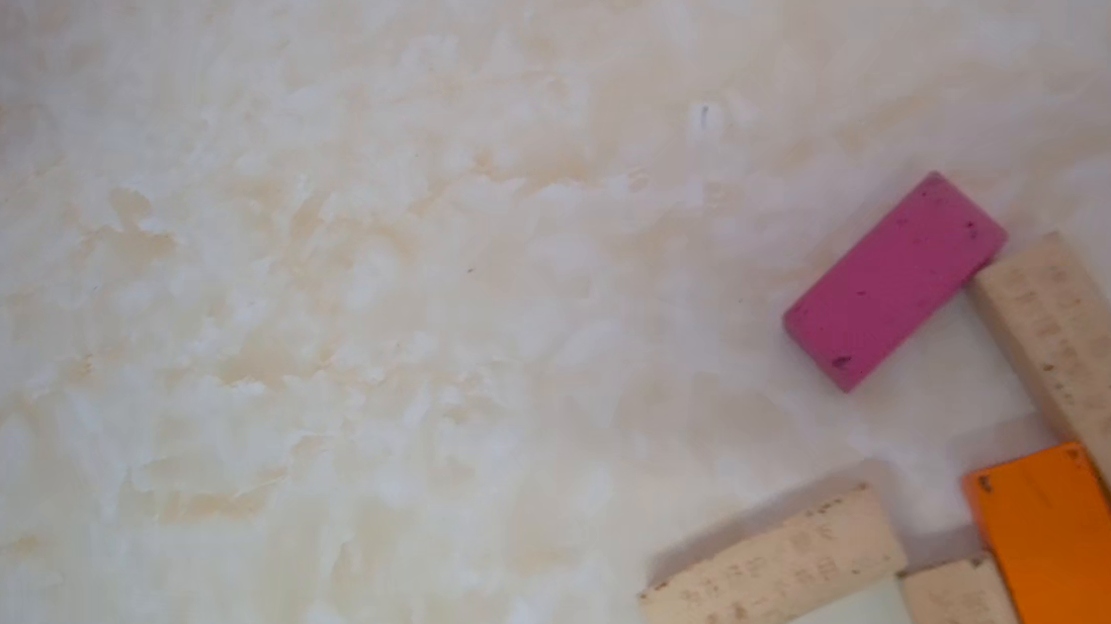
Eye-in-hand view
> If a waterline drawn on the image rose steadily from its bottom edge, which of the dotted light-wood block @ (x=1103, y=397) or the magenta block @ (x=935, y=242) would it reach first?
The dotted light-wood block.
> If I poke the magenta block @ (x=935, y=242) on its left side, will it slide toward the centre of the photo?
No.
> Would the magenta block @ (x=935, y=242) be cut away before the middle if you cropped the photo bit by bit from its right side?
Yes.
